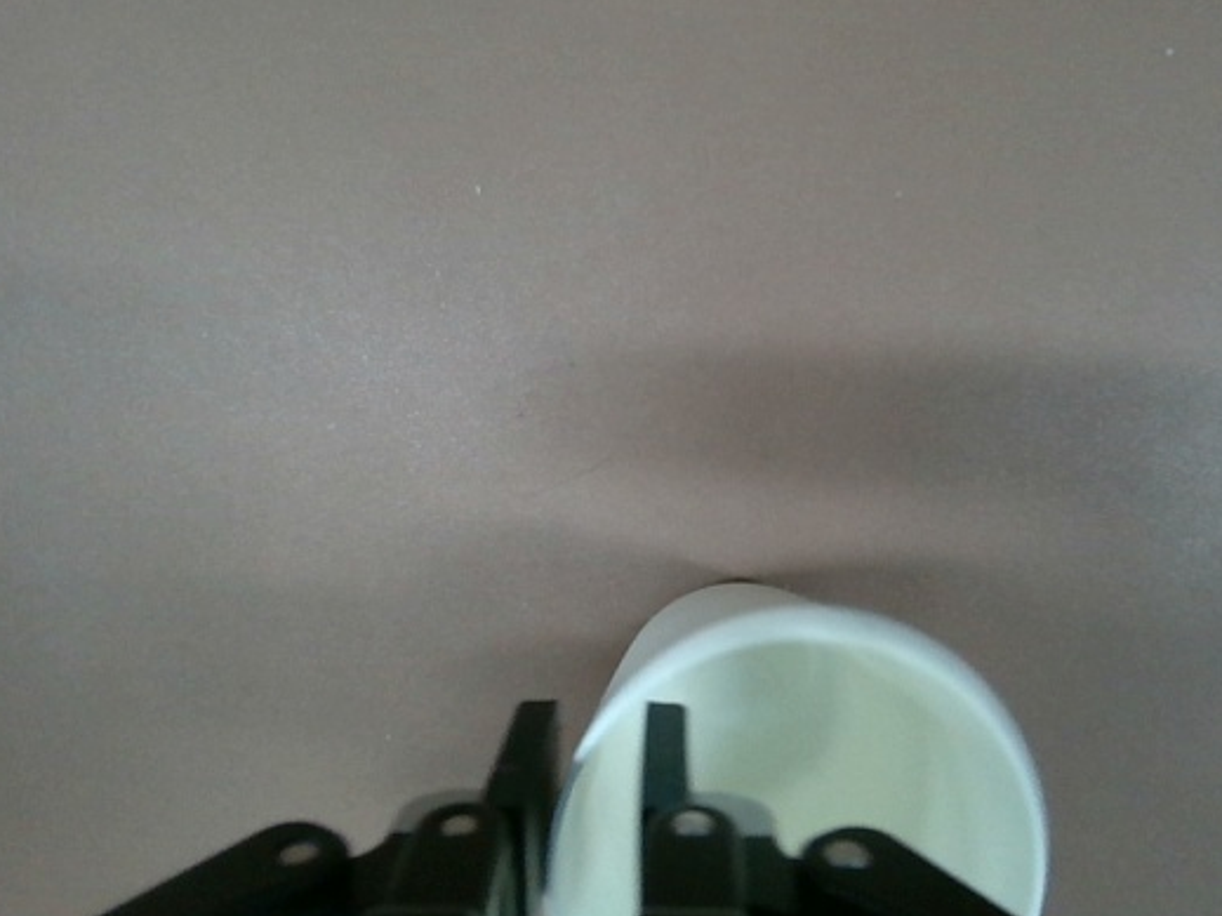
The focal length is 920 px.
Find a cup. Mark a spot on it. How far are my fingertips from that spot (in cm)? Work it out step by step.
Where the fingertips would meet: pixel (597, 788), depth ≈ 16.4 cm
Cup: pixel (839, 717), depth ≈ 19.9 cm
Ahead = object depth - fingertip depth = 19.9 - 16.4 = 3.5 cm
Right of the fingertips ≈ 5.1 cm
Down from the fingertips ≈ -0.2 cm
Total distance = √(ahead² + right² + down²) = √(3.5² + 5.1² + (-0.2)²) = 6.2 cm
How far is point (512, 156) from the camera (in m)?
0.22
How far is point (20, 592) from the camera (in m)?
0.23
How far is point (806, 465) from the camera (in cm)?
21.8
